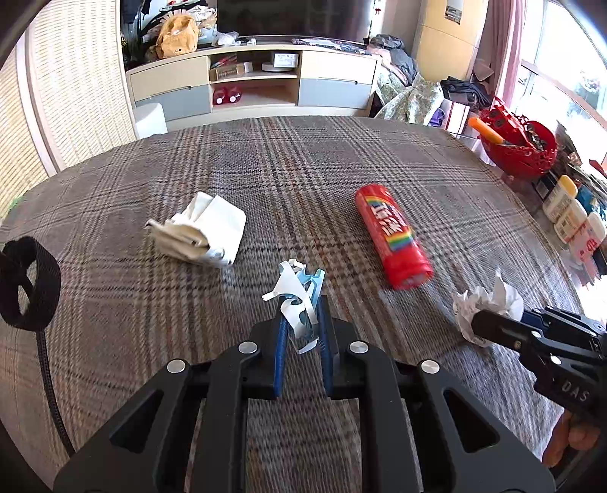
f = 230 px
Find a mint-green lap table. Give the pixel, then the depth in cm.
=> I can't find the mint-green lap table in this picture.
Where in the image do you see any table, and how far from the camera (in cm)?
=> (303, 159), 25.2 cm
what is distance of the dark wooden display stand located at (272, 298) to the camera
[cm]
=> The camera can't see the dark wooden display stand from here.
